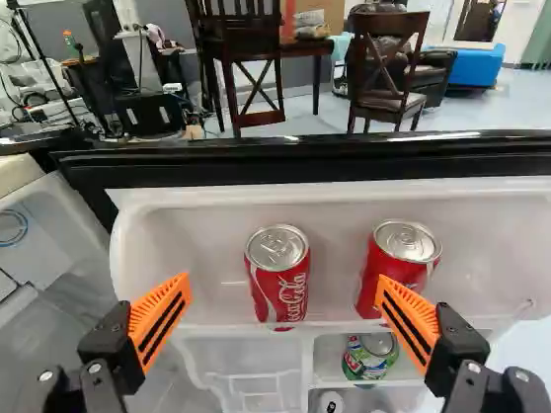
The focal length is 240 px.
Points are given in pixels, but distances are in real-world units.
point (264,283) distance from point (342,281)	0.107 m
range to point (446,78)	2.499 m
camera-nearest of point (264,283) and point (383,46)	point (264,283)
